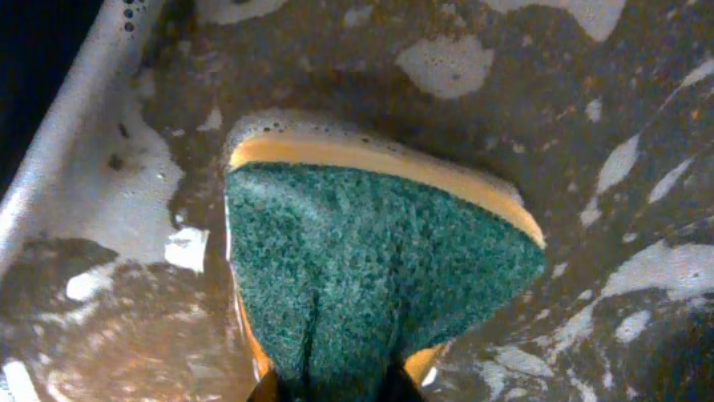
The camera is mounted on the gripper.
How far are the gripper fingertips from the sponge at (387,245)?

approx. 37 mm

